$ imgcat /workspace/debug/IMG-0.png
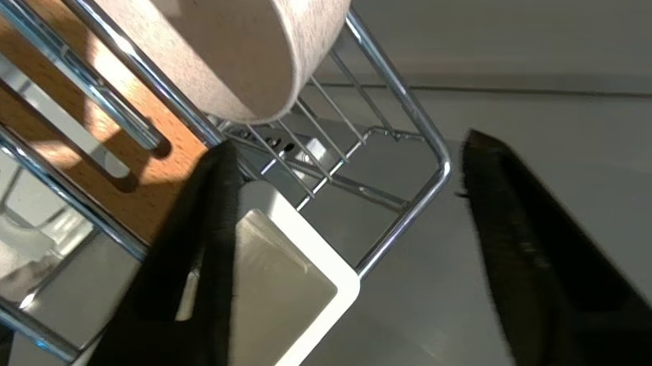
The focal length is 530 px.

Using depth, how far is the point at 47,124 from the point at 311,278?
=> Approximately 13.4 cm.
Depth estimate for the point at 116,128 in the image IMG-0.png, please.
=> Approximately 18.9 cm.
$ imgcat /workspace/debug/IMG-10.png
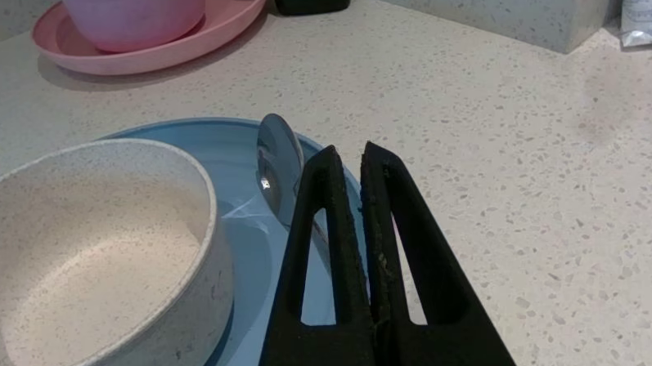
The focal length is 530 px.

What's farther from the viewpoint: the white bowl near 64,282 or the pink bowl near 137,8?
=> The pink bowl.
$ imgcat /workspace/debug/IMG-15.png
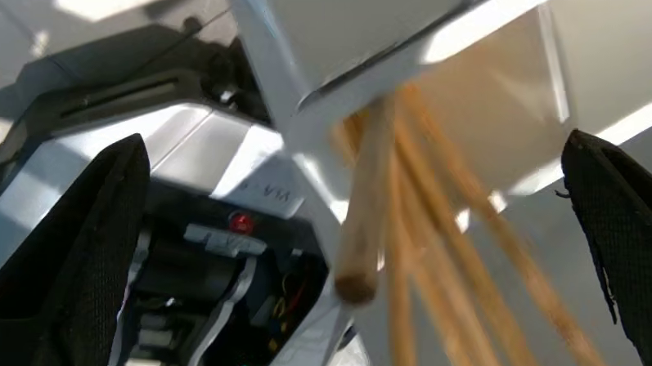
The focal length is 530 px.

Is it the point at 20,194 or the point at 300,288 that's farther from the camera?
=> The point at 300,288.
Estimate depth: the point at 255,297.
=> Approximately 76.6 cm.
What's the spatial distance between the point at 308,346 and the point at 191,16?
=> Approximately 50.2 cm.
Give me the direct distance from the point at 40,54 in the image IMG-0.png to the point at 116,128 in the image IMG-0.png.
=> Approximately 3.4 cm.
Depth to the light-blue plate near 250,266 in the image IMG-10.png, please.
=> Approximately 23.3 cm.
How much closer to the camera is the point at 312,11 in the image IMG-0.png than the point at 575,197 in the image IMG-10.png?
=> 7.6 cm.
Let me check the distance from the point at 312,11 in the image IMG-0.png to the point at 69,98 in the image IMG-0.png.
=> Approximately 8.9 cm.
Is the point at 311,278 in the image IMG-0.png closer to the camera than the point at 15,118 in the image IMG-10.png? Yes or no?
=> Yes.
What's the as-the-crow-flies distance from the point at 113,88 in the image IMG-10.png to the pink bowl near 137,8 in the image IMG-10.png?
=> Approximately 6.1 cm.
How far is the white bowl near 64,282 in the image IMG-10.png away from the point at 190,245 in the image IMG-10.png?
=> Approximately 5.7 cm.
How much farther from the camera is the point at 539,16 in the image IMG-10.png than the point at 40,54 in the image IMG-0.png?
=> 17.0 cm.
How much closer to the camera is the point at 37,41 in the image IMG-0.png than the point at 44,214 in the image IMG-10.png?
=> 5.2 cm.
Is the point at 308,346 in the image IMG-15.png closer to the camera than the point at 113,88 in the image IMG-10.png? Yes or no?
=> No.
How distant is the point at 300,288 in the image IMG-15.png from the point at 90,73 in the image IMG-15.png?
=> Approximately 42.0 cm.
